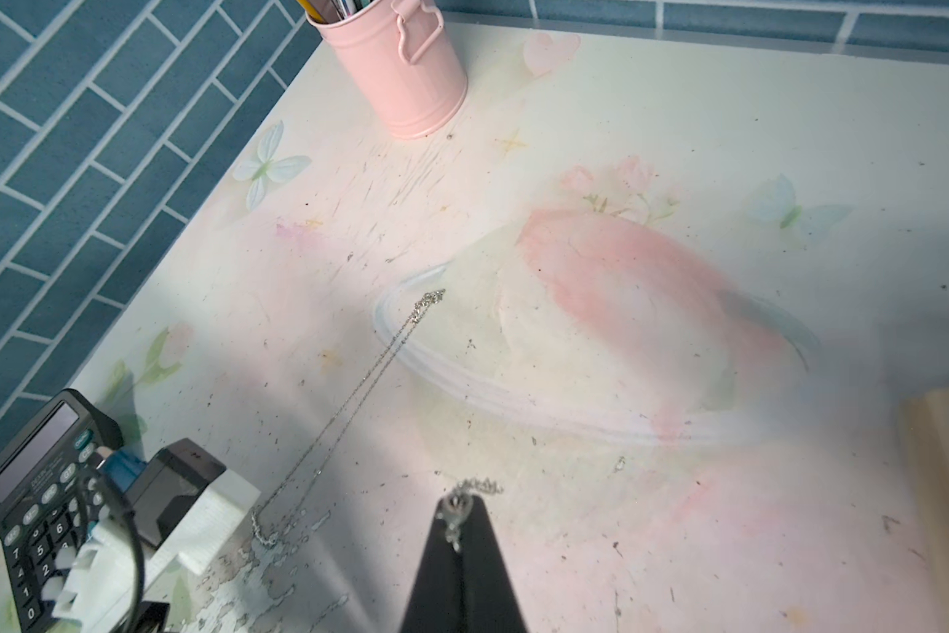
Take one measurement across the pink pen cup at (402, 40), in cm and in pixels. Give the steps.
Actual size ≈ 11.5 cm
Edges: (373, 0), (455, 113)
Size in pixels = √((455 − 373)² + (113 − 0)²) = 140 px
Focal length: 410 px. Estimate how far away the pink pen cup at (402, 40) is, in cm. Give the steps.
Depth = focal length × actual size ÷ size in pixels = 410 × 11.5 ÷ 140 = 33.7 cm
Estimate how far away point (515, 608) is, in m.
0.064
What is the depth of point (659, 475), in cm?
22.3
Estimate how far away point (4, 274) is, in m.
0.424
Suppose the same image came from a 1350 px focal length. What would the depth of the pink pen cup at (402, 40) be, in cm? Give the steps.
Depth = focal length × actual size ÷ size in pixels = 1350 × 11.5 ÷ 140 = 110.9 cm
